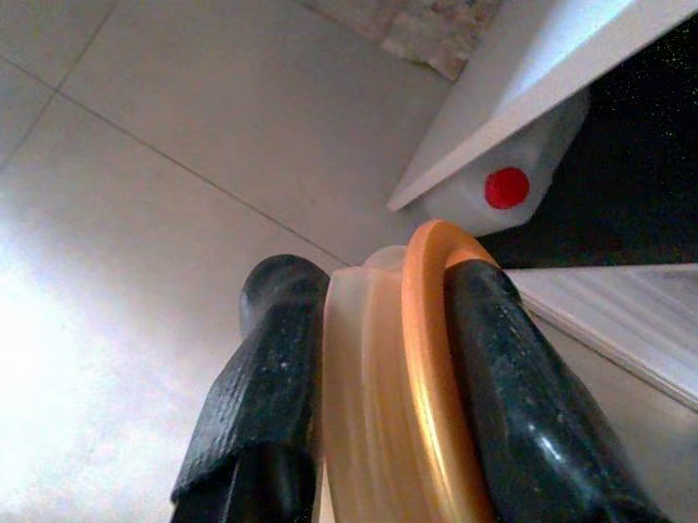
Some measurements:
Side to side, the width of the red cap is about 1.8 in.
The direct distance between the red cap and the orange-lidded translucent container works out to 16.9 in.
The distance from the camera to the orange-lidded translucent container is 3.0 in.
